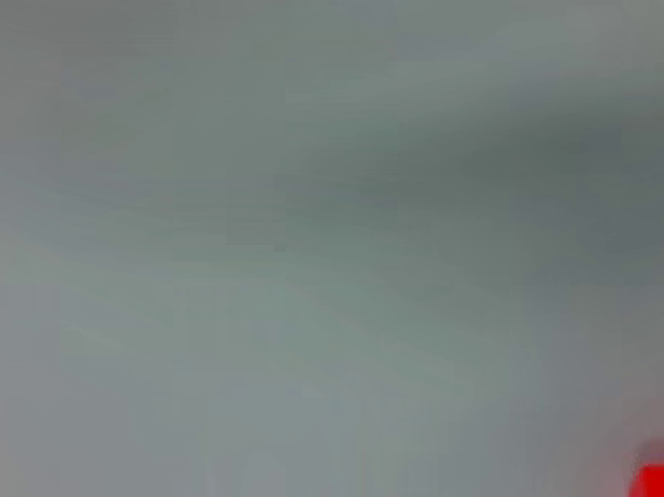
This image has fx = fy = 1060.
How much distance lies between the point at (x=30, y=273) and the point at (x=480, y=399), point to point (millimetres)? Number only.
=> 111
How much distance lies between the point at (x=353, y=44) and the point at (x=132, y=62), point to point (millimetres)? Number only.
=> 60
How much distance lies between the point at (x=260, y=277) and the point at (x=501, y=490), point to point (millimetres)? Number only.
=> 74
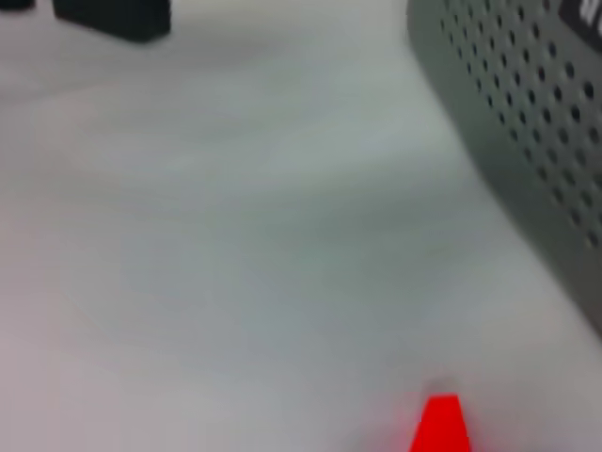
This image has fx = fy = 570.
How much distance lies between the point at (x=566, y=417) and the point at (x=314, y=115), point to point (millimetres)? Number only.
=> 177
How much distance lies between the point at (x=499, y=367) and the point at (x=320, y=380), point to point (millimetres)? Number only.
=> 68
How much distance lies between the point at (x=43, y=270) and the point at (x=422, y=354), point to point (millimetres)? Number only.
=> 161
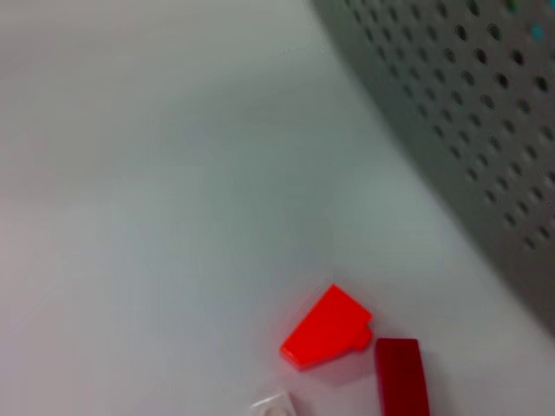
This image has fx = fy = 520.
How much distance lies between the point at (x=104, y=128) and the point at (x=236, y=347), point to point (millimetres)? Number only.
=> 120
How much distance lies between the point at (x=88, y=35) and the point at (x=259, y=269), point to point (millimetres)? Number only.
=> 152
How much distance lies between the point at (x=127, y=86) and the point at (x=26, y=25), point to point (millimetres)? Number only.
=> 66
